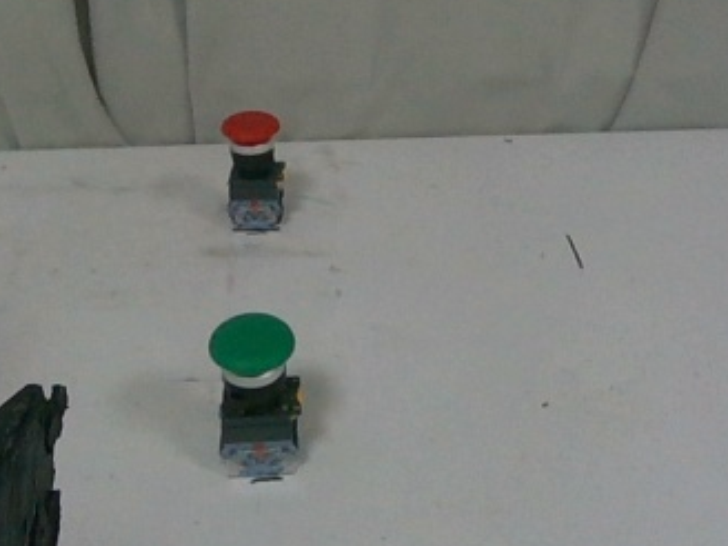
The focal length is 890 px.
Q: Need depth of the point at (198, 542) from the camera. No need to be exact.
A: 16 inches
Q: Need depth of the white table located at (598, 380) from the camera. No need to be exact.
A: 19 inches
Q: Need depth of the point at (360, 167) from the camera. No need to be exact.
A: 27 inches
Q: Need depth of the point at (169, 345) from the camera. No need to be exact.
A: 20 inches
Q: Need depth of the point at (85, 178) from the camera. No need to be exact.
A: 26 inches
